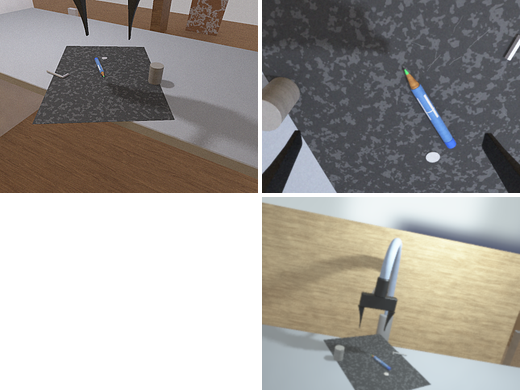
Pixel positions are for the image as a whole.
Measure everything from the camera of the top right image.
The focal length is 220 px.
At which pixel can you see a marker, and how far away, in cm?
(431, 111), 26.4 cm

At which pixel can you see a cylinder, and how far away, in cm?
(271, 104), 21.0 cm

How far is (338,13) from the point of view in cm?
21.8

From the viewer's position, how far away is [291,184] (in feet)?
1.133

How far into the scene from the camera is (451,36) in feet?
0.763

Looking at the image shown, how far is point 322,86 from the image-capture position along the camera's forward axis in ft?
0.851

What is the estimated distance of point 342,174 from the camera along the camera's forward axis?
333 millimetres

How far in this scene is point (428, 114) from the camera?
0.879ft

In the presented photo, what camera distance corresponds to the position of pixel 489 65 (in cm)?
25.0

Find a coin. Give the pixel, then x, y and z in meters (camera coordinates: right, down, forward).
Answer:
[432,156], at (0.056, 0.081, 0.313)

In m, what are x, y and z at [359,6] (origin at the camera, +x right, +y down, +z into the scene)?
(-0.032, -0.091, 0.215)

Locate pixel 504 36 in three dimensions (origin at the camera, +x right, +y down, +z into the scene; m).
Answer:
(0.115, -0.062, 0.234)

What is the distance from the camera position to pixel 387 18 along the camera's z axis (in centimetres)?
22.2

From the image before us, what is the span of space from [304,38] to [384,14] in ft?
0.298
